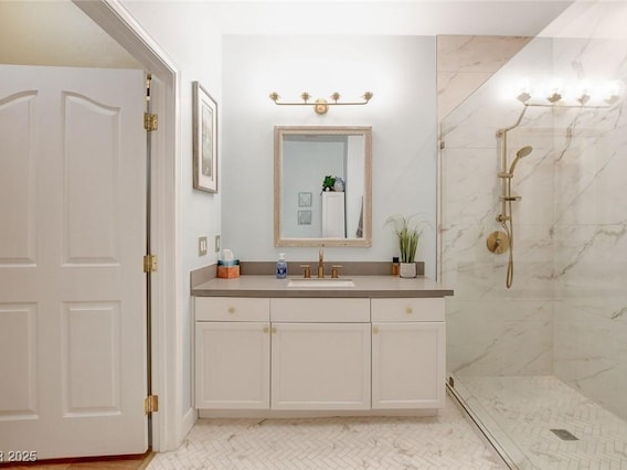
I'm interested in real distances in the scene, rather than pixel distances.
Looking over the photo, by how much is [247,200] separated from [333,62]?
1.15 m

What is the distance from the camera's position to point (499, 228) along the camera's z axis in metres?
2.07

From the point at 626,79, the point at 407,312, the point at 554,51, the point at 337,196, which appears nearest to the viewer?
the point at 626,79

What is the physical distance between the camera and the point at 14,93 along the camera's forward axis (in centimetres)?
188

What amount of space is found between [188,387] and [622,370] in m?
2.01

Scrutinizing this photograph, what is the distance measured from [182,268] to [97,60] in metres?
1.15

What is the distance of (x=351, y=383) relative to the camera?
2214mm

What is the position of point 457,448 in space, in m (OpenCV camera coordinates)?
(0.74, 1.09, 2.02)

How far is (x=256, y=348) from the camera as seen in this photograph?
2.23 m

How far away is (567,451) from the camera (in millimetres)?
1530

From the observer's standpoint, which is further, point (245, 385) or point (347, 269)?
point (347, 269)

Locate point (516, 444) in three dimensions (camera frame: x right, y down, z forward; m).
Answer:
(0.97, 1.00, 1.88)

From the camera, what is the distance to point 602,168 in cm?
144

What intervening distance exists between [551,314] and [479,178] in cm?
93

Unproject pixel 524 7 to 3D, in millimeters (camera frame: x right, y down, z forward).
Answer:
(1302, -1402, 2421)

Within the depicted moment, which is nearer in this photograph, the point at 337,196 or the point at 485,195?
the point at 485,195

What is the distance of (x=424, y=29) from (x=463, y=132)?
79 centimetres

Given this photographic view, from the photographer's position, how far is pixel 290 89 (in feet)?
9.36

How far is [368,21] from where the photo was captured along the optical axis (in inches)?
103

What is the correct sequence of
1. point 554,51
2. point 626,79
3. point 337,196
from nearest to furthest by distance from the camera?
point 626,79
point 554,51
point 337,196

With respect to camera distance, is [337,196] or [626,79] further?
[337,196]

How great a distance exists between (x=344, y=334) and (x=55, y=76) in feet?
6.25

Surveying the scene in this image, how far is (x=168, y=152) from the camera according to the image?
1.99m
